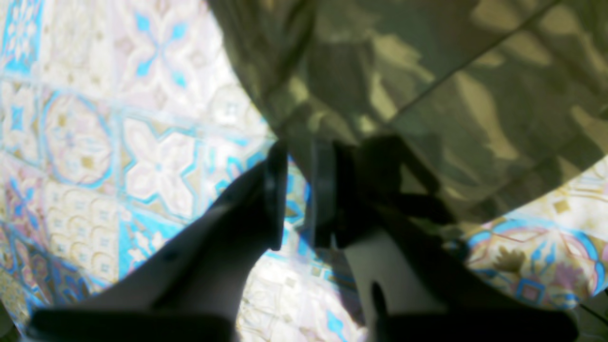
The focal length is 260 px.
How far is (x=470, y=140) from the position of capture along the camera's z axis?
0.468 ft

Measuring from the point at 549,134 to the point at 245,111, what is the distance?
17.4 cm

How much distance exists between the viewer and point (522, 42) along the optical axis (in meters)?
0.126

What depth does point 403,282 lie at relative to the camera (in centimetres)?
6.3

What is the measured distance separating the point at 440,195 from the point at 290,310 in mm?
140

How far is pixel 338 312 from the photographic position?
18.8cm

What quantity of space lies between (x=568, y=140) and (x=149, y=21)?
26.6 cm

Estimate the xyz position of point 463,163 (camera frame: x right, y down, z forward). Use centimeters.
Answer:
(8.8, -0.6, 14.6)

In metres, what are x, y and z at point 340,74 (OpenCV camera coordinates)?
(0.019, -0.060, 0.155)

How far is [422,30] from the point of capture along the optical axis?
0.444 feet

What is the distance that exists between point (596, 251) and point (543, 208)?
0.035 meters

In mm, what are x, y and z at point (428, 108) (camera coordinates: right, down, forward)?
(67, -37, 146)

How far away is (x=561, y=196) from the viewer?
134 mm

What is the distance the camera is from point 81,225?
246 mm

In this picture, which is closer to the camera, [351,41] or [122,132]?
[351,41]

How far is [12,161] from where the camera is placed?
258 mm

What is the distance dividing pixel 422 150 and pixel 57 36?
29.7 cm

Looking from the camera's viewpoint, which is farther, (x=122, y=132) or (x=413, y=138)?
(x=122, y=132)

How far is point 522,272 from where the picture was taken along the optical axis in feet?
0.479

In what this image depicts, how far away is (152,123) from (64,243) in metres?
0.179

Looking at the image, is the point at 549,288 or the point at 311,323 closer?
the point at 549,288
